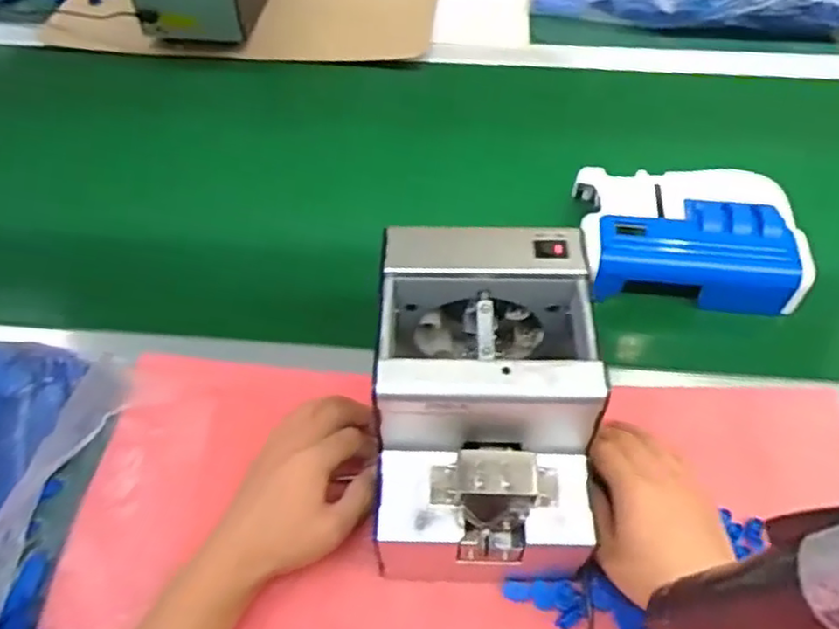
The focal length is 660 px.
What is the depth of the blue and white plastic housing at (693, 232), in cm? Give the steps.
Edges: (583, 239), (809, 243)
Real size ≈ 19.5 cm
Size in the image = √((809 - 583)² + (243 - 239)²) = 226 px
Depth = focal length · real size / size in the image = 660 · 19.5 / 226 = 56.9 cm
